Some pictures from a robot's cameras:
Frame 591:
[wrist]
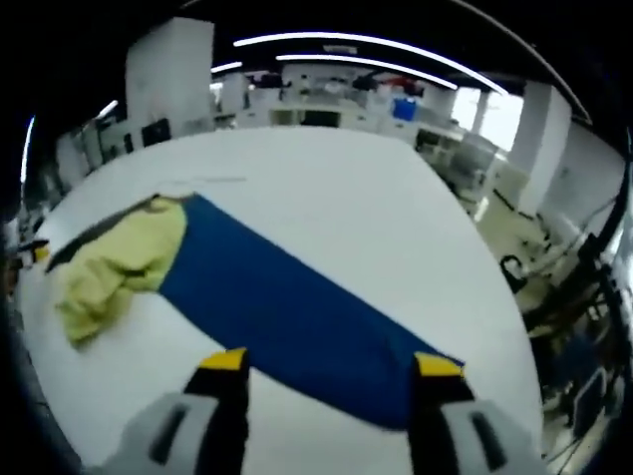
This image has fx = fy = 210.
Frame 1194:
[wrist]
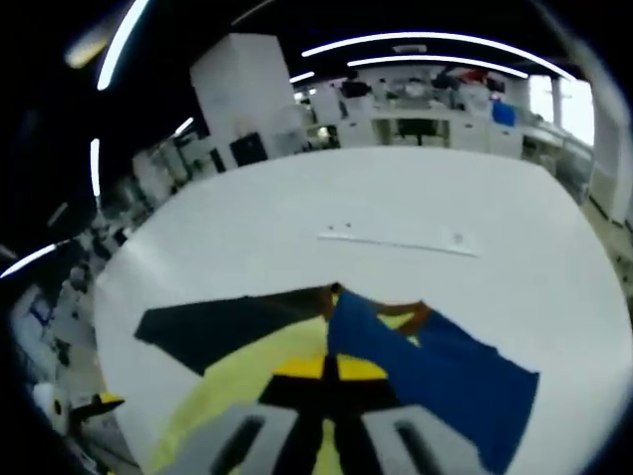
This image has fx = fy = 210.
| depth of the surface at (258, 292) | 322 mm |
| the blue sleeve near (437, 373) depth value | 148 mm |
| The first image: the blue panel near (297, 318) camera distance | 174 mm |
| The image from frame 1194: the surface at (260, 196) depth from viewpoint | 682 mm |
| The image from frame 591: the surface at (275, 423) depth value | 105 mm |
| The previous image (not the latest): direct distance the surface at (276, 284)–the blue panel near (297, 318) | 44 mm |
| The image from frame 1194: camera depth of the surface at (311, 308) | 266 mm |
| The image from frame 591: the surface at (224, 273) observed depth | 209 mm |
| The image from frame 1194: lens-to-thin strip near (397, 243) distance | 326 mm |
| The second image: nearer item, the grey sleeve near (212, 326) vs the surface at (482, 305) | the surface at (482, 305) |
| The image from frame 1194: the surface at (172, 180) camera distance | 4429 mm |
